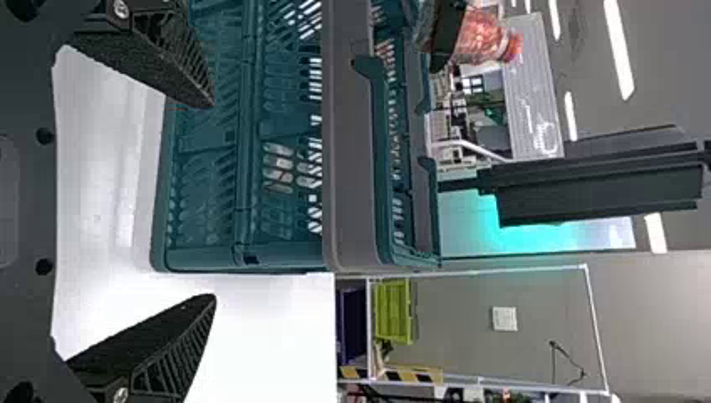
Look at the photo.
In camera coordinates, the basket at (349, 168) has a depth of 30.6 cm.
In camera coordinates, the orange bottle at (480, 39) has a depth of 45.5 cm.
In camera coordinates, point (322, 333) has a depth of 70.2 cm.
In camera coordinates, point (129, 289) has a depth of 33.3 cm.
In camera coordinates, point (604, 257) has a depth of 194.8 cm.
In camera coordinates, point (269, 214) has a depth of 33.6 cm.
